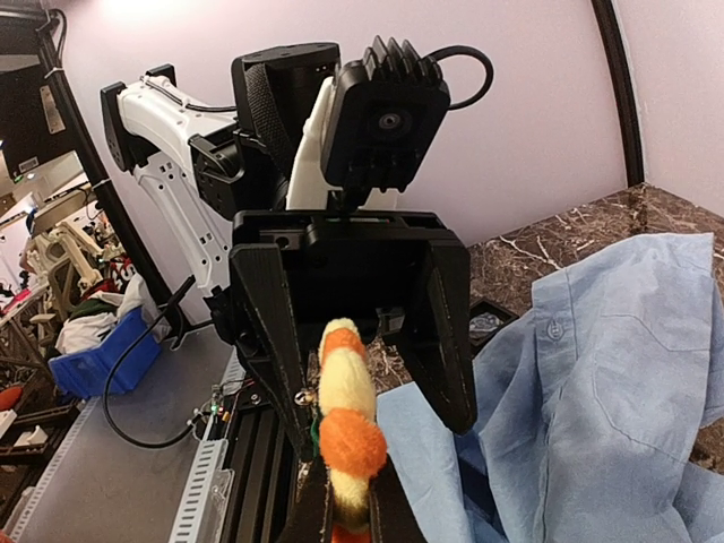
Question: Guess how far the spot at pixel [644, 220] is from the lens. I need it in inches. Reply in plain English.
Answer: The spot at pixel [644, 220] sits about 20.2 inches away.

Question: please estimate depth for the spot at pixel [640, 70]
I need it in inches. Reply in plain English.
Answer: It's about 20.2 inches away.

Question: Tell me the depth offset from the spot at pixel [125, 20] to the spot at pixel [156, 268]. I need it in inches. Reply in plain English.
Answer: by 8.4 inches

